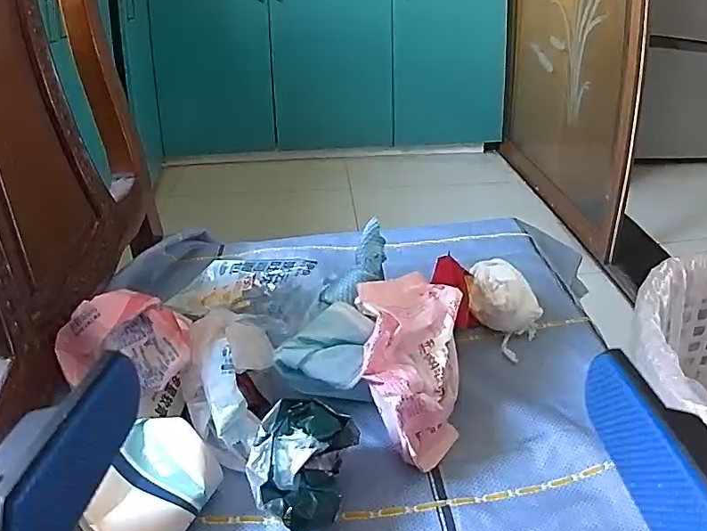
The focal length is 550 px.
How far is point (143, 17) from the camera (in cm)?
164.6
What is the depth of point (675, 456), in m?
0.074
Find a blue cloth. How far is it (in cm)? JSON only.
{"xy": [472, 529], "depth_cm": 26.1}
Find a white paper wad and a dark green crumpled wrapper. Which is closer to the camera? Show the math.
White paper wad: at (503, 295), depth ≈ 40.8 cm
Dark green crumpled wrapper: at (304, 464), depth ≈ 25.9 cm
Compare the depths: 25.9 < 40.8
Closer: dark green crumpled wrapper
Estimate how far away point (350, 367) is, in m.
0.340
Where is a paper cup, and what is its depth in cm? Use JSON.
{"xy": [151, 498], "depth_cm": 25.0}
